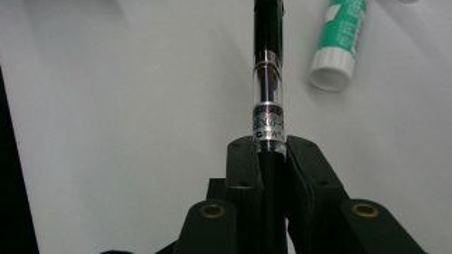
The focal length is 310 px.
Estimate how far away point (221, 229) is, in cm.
6.2
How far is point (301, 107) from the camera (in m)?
0.193
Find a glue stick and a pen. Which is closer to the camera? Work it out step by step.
Glue stick: pixel (343, 32), depth ≈ 18.2 cm
Pen: pixel (268, 79), depth ≈ 9.9 cm
Comparison: 9.9 < 18.2
Closer: pen
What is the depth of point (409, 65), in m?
0.200
